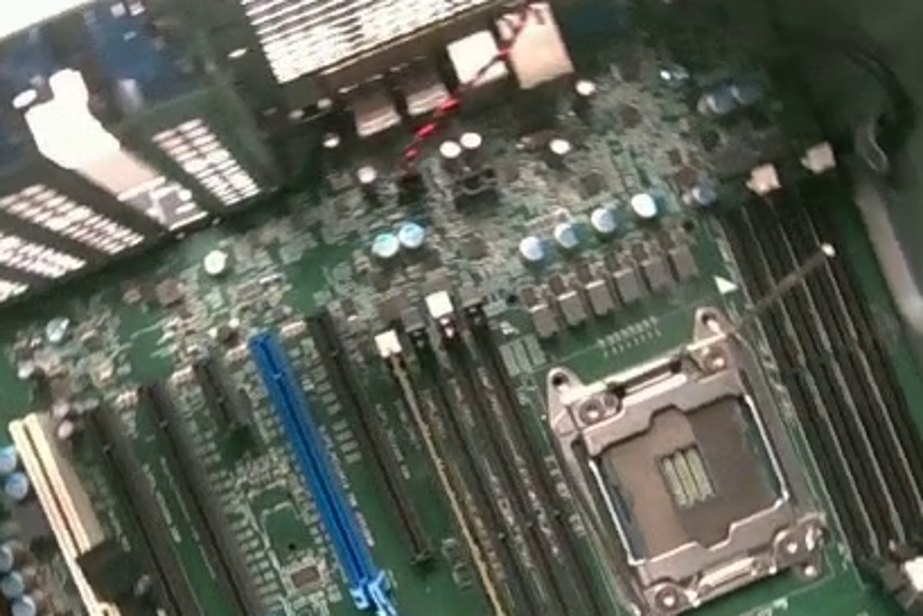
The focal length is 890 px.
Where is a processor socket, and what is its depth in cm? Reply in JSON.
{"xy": [684, 470], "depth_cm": 30.8}
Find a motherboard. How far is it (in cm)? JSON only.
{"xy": [560, 368], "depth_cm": 30.5}
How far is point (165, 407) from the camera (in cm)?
29.4
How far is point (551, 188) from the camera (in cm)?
30.6
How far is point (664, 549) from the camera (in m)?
0.306
